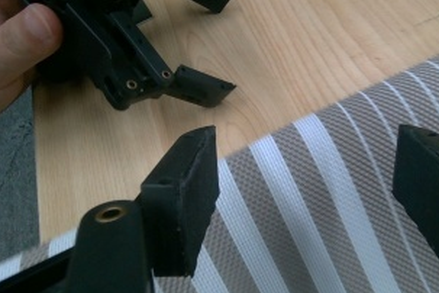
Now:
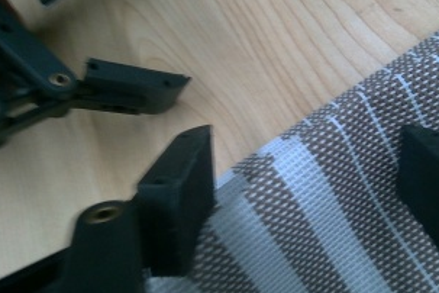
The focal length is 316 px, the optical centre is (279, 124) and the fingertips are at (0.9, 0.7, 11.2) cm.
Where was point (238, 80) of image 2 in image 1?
[267, 91]
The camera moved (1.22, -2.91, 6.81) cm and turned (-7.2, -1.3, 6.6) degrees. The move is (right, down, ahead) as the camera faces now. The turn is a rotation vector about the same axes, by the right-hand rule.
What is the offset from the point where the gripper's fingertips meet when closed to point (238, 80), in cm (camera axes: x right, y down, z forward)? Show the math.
Same point in image 1: (267, 91)
Lens distortion: small
Without the rotation = (267, 91) rotated by (7.2, 1.3, -6.6) degrees = (268, 51)
Parallax in x = 268 - 238 = 30 px
Pixels from centre = 268 - 279 = -11 px
Depth = (focal length * move right - pixels from centre * move ahead) / parallax = (316 * 1.22 - (-11) * 6.81) / 30 = (385.52 - (-74.91)) / 30 = 460.43 / 30 = 15.3 cm
Right of the camera = (x - centre x) * depth / focal length = (238 - 279) * 15.3 / 316 = -2.0 cm
Down from the camera = (y - centre y) * depth / focal length = (80 - 124) * 15.3 / 316 = -2.1 cm
Offset = (right, down, depth) - fingertips = (-2.0, -2.1, 15.3) - (0.9, 0.7, 11.2) = (-2.9, -2.8, 4.1) cm
Between the fingers? no
